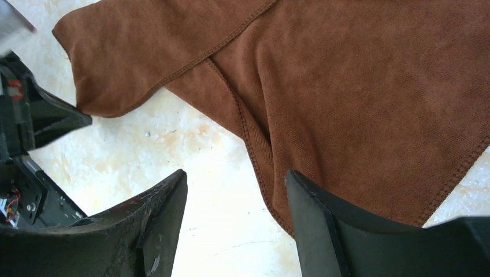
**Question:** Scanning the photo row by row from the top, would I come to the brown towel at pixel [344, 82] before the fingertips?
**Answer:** Yes.

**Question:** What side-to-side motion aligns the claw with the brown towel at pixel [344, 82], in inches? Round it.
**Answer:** I need to move sideways to line up with the brown towel at pixel [344, 82], and the move is 4 inches to the right.

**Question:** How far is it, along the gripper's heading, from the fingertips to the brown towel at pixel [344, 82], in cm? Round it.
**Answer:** The brown towel at pixel [344, 82] lies ahead of the gripper tips, along the gripper axis, by 10 centimeters.

